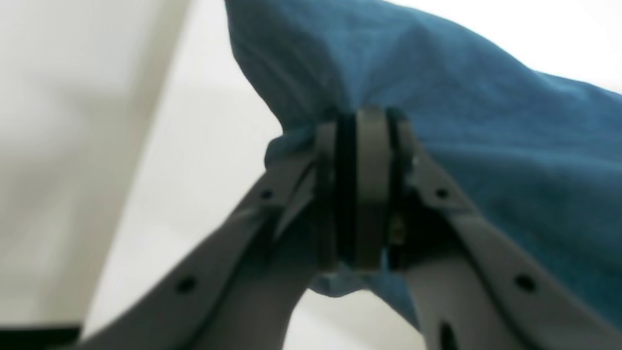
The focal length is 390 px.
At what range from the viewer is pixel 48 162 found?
0.525 meters

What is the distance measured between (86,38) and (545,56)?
0.541 meters

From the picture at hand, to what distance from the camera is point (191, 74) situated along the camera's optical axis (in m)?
0.443

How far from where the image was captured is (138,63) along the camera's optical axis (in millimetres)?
592

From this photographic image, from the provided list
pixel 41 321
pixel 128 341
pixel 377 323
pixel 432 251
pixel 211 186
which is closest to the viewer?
pixel 128 341

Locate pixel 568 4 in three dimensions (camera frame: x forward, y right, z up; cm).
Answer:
(29.8, 22.0, 14.6)

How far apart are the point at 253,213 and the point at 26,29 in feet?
1.757

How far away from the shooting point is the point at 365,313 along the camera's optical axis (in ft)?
0.970

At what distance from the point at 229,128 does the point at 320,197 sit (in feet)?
1.049

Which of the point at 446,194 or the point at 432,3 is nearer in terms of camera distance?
the point at 446,194

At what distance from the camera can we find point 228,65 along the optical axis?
428 mm

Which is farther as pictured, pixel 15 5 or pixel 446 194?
pixel 15 5

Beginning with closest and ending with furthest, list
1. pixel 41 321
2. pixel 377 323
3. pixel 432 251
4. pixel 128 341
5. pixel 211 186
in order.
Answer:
pixel 128 341, pixel 432 251, pixel 377 323, pixel 211 186, pixel 41 321

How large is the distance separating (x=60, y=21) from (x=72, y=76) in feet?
0.218

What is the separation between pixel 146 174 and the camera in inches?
16.33

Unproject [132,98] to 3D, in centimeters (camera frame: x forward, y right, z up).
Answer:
(59.4, -25.5, 11.3)

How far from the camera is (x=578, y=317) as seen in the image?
5.2 cm

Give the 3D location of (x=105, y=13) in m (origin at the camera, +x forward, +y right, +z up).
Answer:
(0.543, -0.270, 0.216)

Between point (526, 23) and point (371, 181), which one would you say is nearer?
point (371, 181)

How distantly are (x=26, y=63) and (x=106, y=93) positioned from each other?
0.095 meters

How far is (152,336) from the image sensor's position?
5.7cm

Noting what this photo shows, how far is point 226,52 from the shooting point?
436 millimetres

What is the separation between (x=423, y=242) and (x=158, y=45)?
2.037 ft
